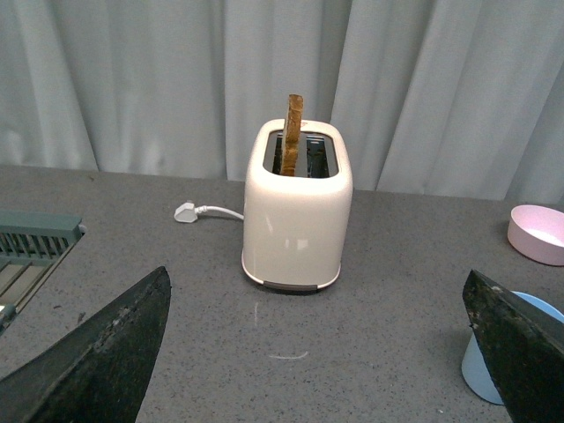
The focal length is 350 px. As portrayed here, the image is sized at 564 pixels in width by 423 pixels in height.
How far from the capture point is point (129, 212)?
1.982ft

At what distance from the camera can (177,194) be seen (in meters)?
0.665

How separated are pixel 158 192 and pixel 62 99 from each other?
240mm

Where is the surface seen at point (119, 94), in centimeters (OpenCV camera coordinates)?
(-30.2, -22.7, 65.1)

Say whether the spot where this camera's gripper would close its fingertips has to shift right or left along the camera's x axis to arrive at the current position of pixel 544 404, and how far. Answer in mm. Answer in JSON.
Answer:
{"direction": "right", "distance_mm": 45}

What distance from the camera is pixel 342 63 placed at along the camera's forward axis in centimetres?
57.8

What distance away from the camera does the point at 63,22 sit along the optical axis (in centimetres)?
58.2

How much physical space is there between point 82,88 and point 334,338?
61.9cm

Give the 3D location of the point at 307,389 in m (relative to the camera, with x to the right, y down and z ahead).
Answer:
(0.026, 0.178, 0.359)

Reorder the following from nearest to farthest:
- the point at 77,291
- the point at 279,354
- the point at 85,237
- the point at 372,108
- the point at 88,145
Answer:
the point at 279,354 < the point at 77,291 < the point at 85,237 < the point at 372,108 < the point at 88,145

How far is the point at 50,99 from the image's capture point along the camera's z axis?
0.639 metres

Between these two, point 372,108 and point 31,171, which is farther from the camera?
point 31,171

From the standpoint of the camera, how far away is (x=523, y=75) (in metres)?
0.575

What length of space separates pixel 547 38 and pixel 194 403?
709 millimetres

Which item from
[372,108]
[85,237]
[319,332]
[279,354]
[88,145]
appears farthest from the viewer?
[88,145]

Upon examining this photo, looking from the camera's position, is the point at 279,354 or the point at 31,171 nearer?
the point at 279,354

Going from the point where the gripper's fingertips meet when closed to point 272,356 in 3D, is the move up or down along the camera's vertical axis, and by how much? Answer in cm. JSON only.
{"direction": "down", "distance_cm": 13.7}

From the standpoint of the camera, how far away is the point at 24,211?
1.894 feet

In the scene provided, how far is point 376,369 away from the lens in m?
0.383

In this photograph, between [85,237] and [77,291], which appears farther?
[85,237]

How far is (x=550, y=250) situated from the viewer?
1.749 ft

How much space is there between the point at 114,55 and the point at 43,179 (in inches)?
11.11

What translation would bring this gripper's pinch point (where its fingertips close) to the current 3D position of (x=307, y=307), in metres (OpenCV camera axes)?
(0.022, 0.098, 0.349)

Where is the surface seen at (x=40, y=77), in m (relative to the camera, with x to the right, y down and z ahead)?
(-0.426, -0.247, 0.616)

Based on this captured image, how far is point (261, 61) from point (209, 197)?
257 mm

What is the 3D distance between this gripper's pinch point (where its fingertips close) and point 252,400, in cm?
29.7

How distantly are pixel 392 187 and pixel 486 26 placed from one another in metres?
0.305
